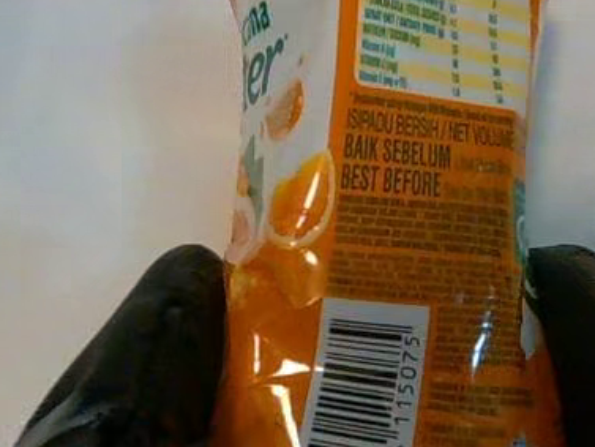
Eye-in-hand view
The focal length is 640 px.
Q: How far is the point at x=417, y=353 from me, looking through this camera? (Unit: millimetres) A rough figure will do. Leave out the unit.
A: 71
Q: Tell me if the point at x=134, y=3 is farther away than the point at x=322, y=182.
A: yes
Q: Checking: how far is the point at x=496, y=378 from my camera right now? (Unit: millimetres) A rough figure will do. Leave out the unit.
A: 72
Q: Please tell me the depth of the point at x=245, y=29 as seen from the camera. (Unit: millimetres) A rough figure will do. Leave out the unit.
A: 95
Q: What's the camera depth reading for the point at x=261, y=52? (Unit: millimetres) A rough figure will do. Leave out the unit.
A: 88
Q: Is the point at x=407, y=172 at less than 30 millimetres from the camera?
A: no
